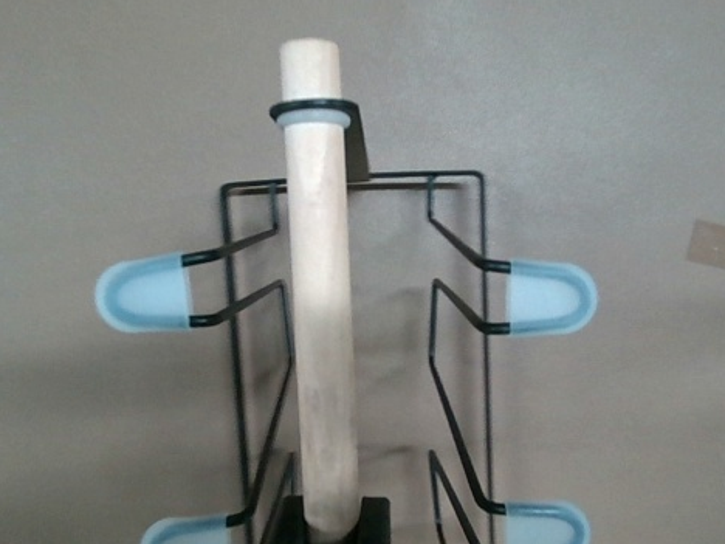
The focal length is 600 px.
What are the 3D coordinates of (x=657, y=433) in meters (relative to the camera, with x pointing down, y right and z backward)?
(0.093, 0.170, -0.337)

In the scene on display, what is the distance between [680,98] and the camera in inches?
12.86

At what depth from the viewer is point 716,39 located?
32.6cm

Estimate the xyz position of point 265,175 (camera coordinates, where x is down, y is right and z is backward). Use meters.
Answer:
(-0.050, -0.051, -0.320)

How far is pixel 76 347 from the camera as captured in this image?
321 millimetres

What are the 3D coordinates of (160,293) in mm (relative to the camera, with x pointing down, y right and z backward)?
(6, -50, -150)

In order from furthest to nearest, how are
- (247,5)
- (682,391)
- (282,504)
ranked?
(682,391) → (247,5) → (282,504)

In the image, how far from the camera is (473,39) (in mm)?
321

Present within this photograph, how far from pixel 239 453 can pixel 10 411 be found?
0.409ft

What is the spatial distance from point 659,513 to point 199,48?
1.196 ft

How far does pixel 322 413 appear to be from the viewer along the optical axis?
0.13 meters

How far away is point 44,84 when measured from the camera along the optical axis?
12.31 inches

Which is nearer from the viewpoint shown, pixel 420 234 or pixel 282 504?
pixel 282 504

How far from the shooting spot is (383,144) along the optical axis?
322 millimetres

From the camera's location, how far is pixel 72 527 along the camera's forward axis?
1.070 feet

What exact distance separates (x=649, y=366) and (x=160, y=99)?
0.996 feet

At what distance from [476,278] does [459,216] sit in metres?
0.04

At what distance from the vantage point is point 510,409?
33.3cm

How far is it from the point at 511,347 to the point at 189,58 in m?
0.23

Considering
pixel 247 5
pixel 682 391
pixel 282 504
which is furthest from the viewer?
pixel 682 391

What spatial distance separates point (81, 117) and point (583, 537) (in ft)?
0.98

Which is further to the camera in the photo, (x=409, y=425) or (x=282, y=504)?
(x=409, y=425)
